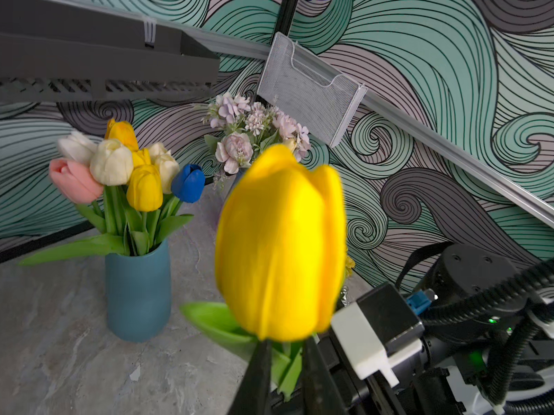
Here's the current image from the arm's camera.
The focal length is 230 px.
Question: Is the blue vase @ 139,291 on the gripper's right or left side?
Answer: left

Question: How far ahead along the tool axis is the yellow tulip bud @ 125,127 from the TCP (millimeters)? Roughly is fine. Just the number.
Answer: 210

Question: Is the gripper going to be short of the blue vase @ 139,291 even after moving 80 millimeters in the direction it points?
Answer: yes

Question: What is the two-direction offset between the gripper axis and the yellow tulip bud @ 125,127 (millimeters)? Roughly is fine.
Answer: left: 179; up: 50

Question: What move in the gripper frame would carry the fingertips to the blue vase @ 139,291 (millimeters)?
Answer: left: 208; down: 155; forward: 184

